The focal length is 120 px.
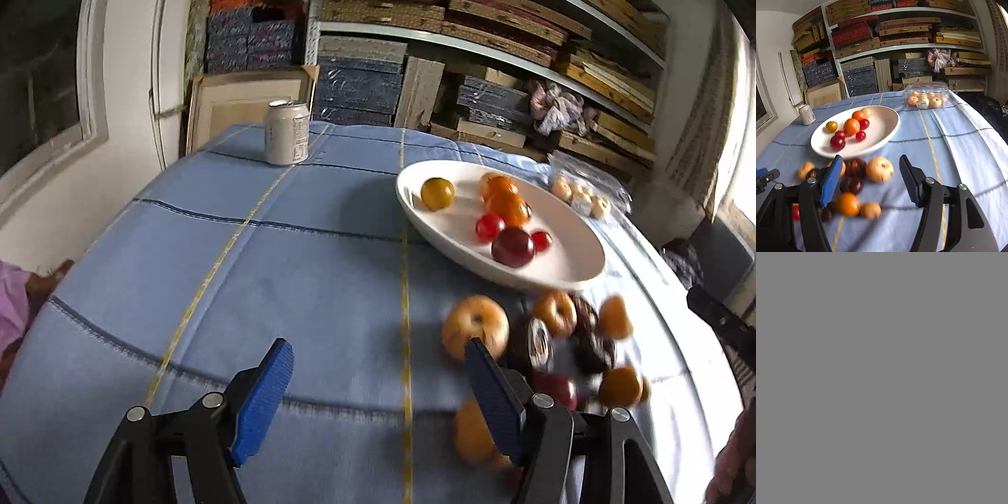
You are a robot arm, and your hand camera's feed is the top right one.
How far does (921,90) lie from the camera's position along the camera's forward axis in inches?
17.29

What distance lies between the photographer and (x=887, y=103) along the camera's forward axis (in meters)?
0.509

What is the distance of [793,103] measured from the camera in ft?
4.106

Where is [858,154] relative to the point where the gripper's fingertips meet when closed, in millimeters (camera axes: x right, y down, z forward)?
(-33, 17, 91)

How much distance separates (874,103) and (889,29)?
1.007 metres

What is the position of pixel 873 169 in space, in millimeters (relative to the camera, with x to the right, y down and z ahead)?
(-14, 71, 187)

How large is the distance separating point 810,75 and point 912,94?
5.228 ft

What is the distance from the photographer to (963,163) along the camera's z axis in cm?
18.7

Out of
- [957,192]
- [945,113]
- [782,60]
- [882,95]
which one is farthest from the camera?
[782,60]

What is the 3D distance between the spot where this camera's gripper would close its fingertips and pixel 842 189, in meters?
0.097

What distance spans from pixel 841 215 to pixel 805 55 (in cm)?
191.7

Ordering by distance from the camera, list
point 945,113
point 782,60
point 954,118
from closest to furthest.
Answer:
point 954,118
point 945,113
point 782,60

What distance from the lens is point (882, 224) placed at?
0.129 meters

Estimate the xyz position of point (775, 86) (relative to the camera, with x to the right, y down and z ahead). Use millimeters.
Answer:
(-1284, -500, 950)

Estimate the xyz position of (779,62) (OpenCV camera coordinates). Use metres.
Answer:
(-1.288, -0.844, 0.936)

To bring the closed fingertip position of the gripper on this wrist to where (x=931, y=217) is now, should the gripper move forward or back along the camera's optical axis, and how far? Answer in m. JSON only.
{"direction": "back", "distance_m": 0.084}

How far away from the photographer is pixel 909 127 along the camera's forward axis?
1.089 feet

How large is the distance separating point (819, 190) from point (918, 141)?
0.809 ft

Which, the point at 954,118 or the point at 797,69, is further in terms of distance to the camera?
the point at 797,69

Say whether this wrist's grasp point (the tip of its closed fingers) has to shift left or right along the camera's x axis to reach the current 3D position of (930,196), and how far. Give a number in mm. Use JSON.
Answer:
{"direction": "right", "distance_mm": 43}

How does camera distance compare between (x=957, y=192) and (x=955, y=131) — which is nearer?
(x=957, y=192)

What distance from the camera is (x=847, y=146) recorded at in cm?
29.3

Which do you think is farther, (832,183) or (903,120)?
(903,120)

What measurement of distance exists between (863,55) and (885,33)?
0.351 metres

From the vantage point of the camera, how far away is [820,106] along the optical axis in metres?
0.684

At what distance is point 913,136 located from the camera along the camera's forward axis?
0.963 ft

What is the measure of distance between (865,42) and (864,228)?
1413 mm
